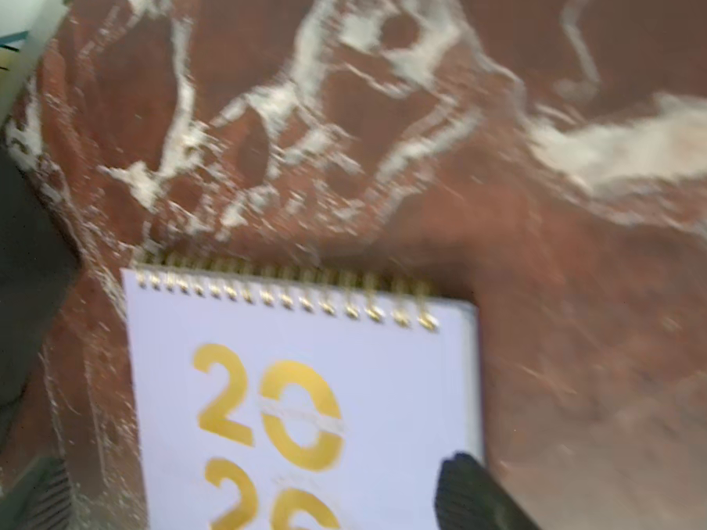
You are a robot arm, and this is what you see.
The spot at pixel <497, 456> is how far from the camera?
184 mm
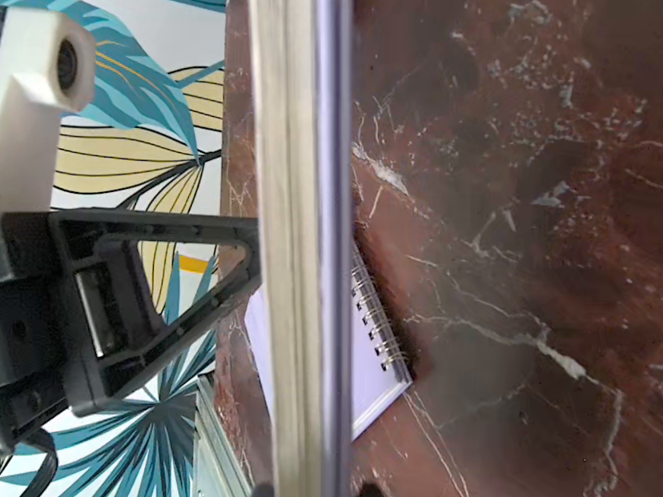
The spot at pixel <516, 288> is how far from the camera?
222 mm
